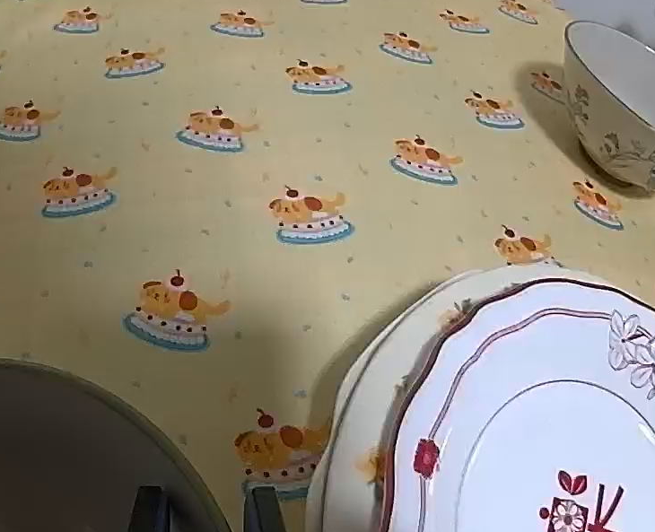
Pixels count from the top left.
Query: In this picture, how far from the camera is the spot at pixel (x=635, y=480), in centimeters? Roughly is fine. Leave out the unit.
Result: 19
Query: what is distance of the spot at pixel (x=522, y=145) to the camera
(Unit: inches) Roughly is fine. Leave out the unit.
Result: 13
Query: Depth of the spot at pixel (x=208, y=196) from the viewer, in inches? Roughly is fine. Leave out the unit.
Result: 10
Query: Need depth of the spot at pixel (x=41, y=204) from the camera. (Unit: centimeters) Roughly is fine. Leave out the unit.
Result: 25
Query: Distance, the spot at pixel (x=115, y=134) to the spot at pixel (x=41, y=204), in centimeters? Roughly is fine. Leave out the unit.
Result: 6
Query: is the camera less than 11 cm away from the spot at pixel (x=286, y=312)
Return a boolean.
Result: False
